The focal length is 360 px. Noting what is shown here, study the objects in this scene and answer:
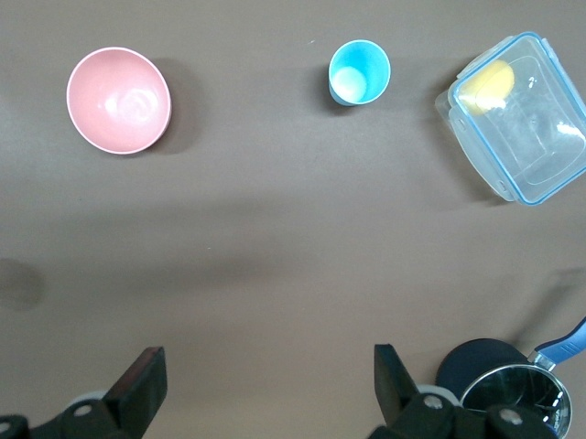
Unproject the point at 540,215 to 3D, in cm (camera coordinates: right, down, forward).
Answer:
(38.7, -0.9, 55.3)

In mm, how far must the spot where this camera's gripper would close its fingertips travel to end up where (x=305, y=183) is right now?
395

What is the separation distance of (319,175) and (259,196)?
9.6cm

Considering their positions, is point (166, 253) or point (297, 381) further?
point (297, 381)

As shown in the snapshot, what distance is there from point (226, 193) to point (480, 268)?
420mm

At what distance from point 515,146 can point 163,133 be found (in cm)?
48.6

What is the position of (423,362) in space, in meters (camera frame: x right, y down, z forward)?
(0.216, 0.239, 0.593)

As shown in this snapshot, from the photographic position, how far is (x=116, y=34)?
0.501 meters

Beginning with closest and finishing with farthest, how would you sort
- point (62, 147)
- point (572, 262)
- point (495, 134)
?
point (495, 134) < point (62, 147) < point (572, 262)

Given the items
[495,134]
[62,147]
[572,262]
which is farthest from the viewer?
[572,262]

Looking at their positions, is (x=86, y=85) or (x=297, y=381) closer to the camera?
(x=86, y=85)

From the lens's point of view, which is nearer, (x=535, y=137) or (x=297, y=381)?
(x=535, y=137)

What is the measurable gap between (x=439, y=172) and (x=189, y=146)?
1.254 feet

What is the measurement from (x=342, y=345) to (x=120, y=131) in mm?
478

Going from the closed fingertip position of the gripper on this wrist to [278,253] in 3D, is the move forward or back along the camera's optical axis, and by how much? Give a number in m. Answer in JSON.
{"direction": "forward", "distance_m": 0.394}

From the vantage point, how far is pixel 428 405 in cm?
10.2

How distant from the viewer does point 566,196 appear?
549mm

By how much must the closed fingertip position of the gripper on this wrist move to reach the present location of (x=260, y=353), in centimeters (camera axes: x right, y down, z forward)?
(-4.7, 16.0, 42.2)

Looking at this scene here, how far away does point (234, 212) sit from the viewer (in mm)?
546

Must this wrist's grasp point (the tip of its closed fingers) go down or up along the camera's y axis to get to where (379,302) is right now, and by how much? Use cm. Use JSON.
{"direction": "down", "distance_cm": 7.2}

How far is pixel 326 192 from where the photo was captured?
543mm

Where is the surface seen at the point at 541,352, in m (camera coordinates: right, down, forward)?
(0.359, 0.192, 0.511)

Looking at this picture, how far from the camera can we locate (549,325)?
58.5 centimetres

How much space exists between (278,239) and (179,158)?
194 millimetres

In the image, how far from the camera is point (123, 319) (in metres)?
0.573

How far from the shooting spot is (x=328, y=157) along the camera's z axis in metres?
0.535

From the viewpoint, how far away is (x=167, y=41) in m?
0.504
